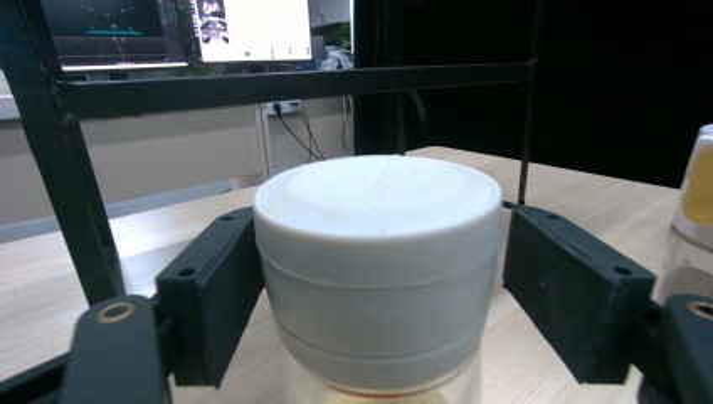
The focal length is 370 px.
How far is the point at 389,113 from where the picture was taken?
1412 millimetres

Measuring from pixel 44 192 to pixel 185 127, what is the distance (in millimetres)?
468

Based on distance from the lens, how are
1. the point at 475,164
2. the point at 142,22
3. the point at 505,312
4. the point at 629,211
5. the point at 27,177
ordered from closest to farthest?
the point at 505,312 < the point at 629,211 < the point at 475,164 < the point at 27,177 < the point at 142,22

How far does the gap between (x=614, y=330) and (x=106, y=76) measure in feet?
5.96

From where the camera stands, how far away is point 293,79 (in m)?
0.20

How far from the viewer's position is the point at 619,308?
64 mm

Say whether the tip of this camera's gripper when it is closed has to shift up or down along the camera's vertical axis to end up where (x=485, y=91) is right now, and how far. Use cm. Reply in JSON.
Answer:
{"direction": "up", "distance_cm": 36.7}

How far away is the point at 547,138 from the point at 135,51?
157.9 centimetres

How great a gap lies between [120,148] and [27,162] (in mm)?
240

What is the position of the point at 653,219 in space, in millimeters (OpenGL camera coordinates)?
(273, -15, -332)

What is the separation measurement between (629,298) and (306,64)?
6.443ft

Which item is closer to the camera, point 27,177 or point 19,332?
point 19,332

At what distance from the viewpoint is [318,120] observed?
1.62 meters

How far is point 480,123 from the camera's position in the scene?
3.976 ft

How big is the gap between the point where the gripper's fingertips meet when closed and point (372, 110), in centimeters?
141.5

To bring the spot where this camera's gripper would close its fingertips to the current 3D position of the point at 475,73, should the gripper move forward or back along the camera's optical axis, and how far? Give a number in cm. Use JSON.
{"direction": "forward", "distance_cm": 16.6}

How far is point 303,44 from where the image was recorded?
1.81m

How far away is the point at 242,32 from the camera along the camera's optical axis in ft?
5.44

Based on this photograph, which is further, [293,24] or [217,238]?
[293,24]

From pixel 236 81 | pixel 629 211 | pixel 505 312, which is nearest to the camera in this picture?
pixel 236 81

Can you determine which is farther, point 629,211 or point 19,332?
point 629,211

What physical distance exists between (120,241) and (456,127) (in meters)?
1.15

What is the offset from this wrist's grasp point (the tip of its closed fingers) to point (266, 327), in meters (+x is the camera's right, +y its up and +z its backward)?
(-0.061, -0.064, -0.095)

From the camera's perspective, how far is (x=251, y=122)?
56.71 inches

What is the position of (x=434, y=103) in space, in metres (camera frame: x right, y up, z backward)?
(0.287, 0.363, -1.331)

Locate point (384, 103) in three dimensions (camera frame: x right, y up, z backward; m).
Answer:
(0.108, 0.383, -1.406)

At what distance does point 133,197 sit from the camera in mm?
1272
